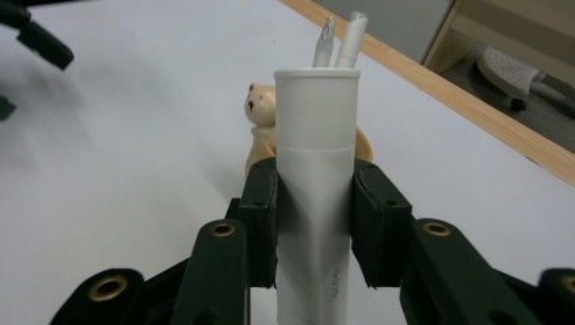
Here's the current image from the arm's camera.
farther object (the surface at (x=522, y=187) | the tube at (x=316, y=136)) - the surface at (x=522, y=187)
